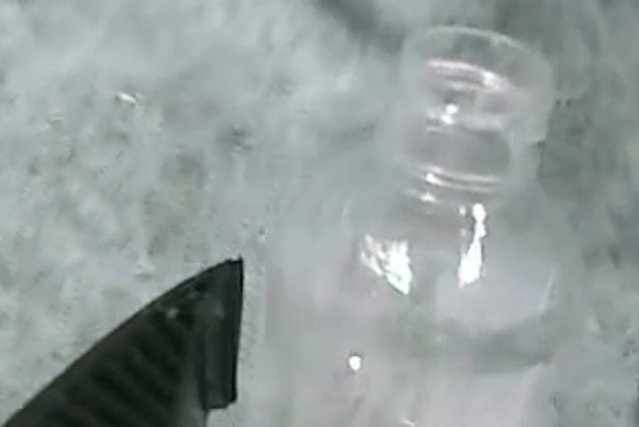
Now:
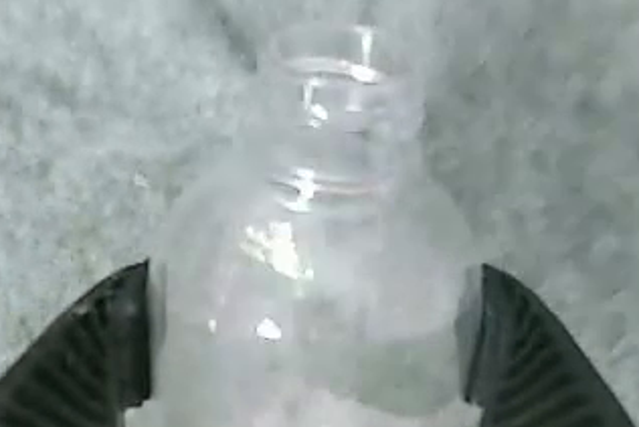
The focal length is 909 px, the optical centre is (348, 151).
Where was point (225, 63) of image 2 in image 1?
out of view
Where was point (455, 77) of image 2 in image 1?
out of view
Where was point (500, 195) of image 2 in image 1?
[637, 137]
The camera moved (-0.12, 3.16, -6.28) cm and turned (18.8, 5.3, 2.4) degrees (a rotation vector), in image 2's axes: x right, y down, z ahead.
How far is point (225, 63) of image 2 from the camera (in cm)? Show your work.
Same point in image 1: out of view, so can't triangulate
Depth ≈ 18.8 cm
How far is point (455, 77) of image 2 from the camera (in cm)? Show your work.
Same point in image 1: out of view, so can't triangulate
Depth ≈ 19.2 cm
